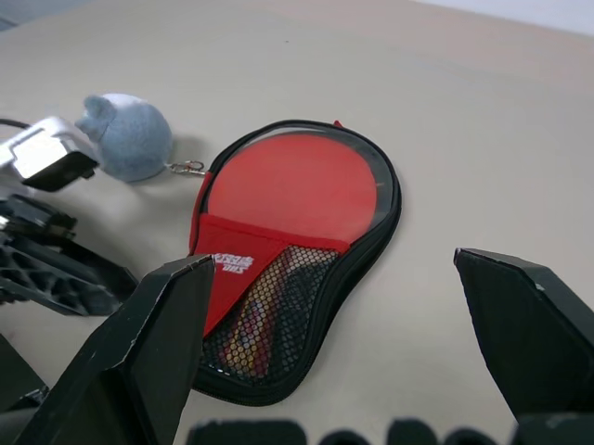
1. Pick the farther one: pixel (228, 347) or pixel (549, 328).
A: pixel (549, 328) B: pixel (228, 347)
B
2. Say whether pixel (178, 232) sits closer to the lens than pixel (45, 176) does.
A: Yes B: No
B
3. Check whether the distance from the camera to pixel (337, 388) exceeds 6 inches.
A: No B: Yes
B
4. Is pixel (330, 357) less than 5.8 inches out from the lens?
A: Yes B: No
B
